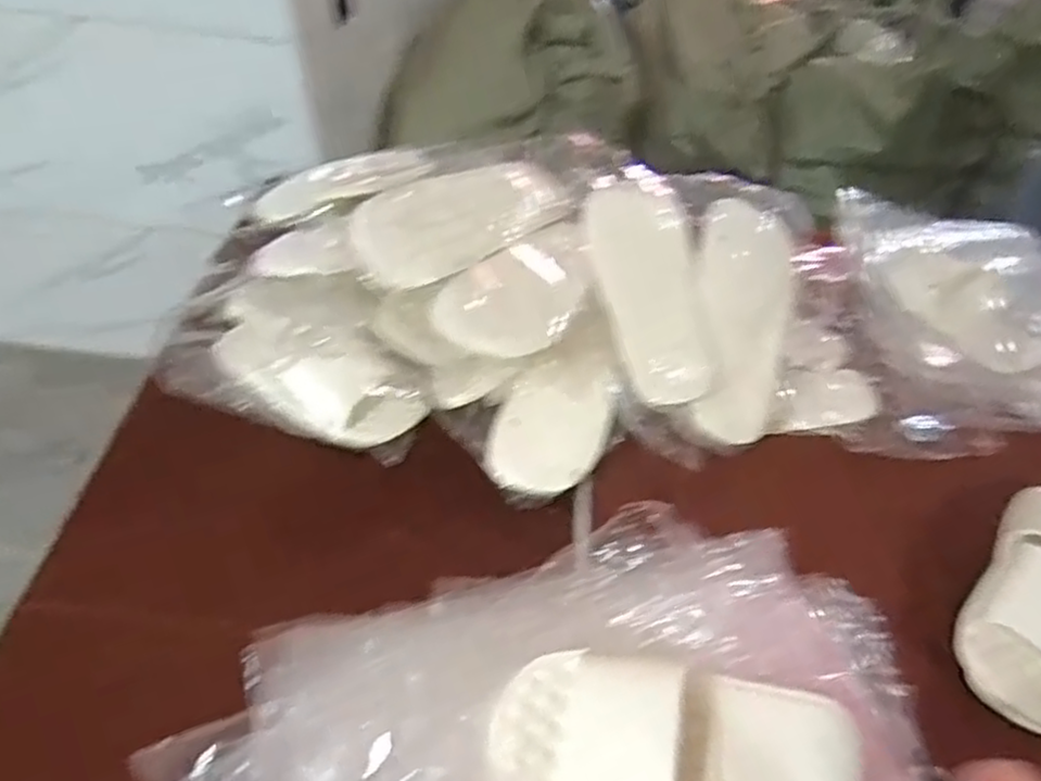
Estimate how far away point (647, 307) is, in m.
0.744
